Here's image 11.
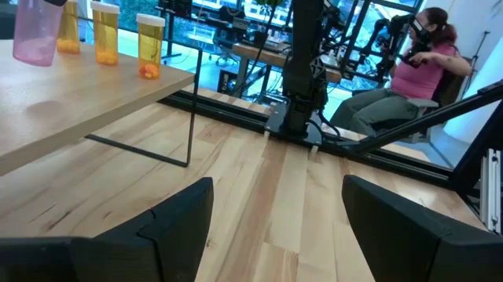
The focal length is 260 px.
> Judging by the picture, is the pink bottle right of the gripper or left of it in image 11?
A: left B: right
A
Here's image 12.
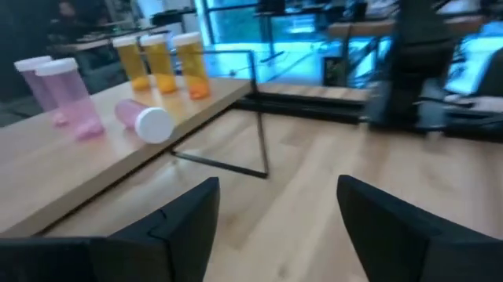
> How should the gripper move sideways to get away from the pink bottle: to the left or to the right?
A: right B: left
A
